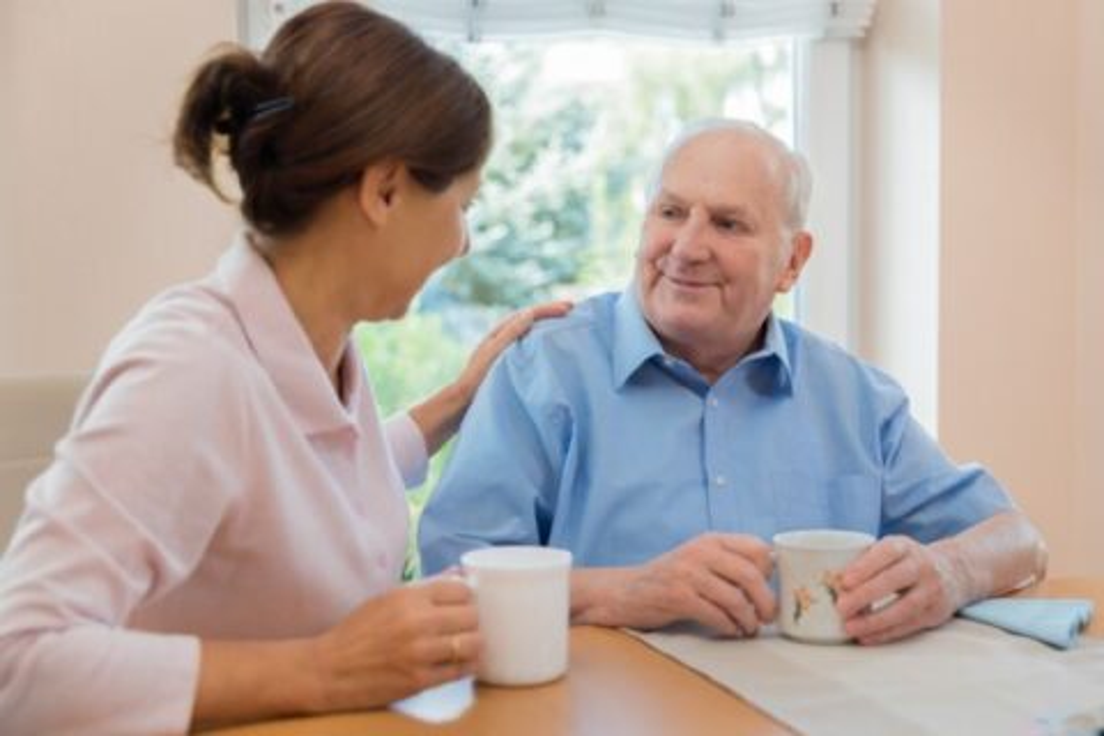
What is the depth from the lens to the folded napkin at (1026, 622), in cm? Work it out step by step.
Opposite edges: (958, 614), (1091, 618)
True span across the line of sight ~ 13.3 cm
Apparent span = sqrt((1091 - 958)**2 + (618 - 614)**2) = 133 px
Focal length ~ 1180 px
Distance from the camera = focal length * true span / apparent span = 1180 * 13.3 / 133 = 118.0 cm
